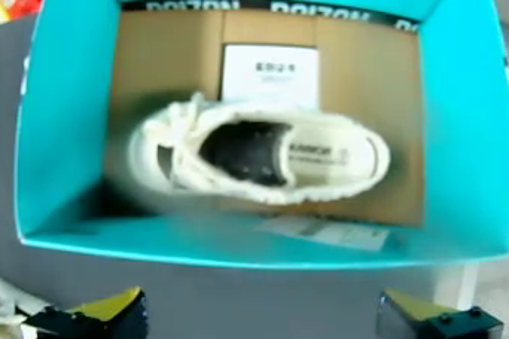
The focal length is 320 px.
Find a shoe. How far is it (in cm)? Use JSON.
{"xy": [243, 149], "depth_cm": 28.8}
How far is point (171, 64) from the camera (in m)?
0.342
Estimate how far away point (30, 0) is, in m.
0.978
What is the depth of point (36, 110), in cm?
20.9
